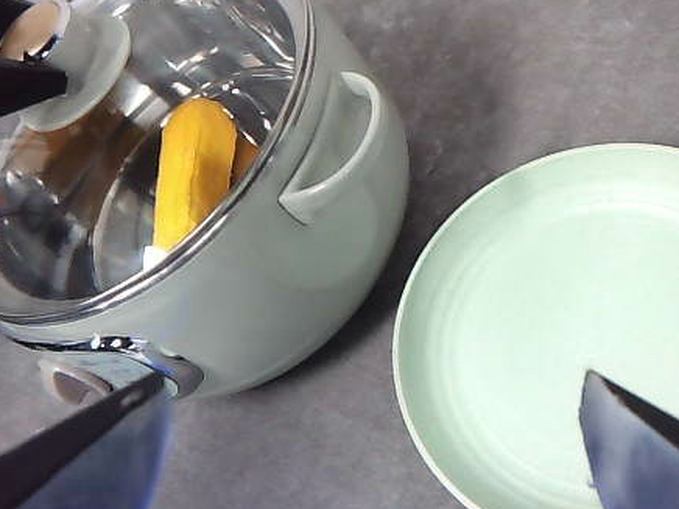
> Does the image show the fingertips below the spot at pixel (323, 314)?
Yes.
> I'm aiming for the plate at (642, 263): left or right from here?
Right.
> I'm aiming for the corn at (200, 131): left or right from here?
Left.
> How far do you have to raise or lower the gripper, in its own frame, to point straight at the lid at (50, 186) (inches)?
Down by 1.8 in.
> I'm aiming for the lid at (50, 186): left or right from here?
Left.
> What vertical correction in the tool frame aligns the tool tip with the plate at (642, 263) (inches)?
Down by 2.3 in.
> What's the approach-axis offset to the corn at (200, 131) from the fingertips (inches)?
Approx. 11.7 in.
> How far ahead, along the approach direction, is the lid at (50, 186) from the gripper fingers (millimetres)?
Approx. 305 mm.
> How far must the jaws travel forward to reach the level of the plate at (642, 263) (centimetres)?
Approx. 20.9 cm.
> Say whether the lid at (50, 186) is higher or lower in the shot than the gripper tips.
Higher.
